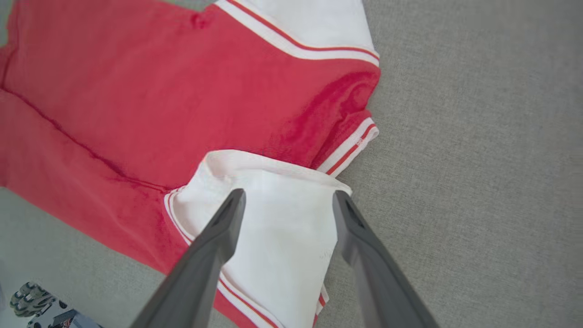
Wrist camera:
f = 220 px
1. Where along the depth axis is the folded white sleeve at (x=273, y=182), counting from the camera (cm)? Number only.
15.7
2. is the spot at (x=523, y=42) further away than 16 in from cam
no
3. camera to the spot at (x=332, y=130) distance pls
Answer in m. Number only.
0.176
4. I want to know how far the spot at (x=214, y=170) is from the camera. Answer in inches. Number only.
6.4
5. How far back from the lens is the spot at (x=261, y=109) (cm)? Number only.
18.8
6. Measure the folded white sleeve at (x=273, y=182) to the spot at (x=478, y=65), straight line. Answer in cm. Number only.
19.6
